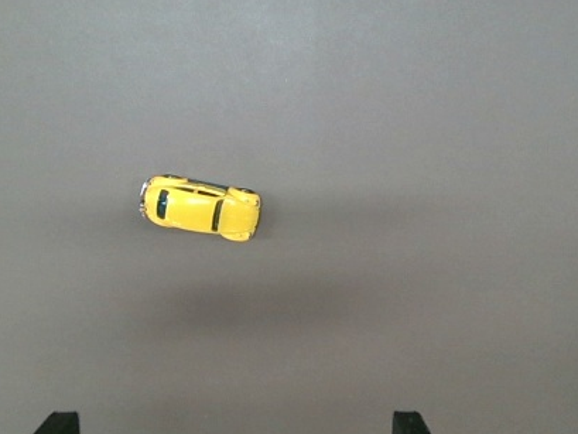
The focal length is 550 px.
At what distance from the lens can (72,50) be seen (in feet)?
1.596

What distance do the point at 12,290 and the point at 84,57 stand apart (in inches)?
9.32

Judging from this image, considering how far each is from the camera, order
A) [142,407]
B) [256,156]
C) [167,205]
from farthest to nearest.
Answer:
[142,407] > [256,156] > [167,205]

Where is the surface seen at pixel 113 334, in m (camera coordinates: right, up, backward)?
(-0.176, -0.117, -0.542)

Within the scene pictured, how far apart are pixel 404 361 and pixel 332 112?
263 mm

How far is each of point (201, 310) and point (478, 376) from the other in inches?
11.63

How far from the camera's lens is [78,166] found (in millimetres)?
508

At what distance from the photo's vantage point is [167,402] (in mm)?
560

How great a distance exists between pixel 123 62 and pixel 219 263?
207 mm

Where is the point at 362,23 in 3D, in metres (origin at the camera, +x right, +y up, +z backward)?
(0.066, 0.175, -0.497)

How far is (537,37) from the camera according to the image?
0.509 metres

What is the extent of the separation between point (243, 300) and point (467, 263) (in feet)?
0.737

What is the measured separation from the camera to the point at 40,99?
0.493 meters

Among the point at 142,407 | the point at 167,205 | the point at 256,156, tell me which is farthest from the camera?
the point at 142,407

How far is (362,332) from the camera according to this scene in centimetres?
55.7

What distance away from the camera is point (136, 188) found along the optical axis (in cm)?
51.5

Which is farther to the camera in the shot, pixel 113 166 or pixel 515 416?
pixel 515 416

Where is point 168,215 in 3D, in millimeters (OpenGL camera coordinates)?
(-107, 1, -486)

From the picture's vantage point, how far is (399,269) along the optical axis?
54.6cm

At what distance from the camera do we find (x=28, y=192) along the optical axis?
0.510 m

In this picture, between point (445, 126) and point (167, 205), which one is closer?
point (167, 205)

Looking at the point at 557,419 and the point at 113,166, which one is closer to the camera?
the point at 113,166

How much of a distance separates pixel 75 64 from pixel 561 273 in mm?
511
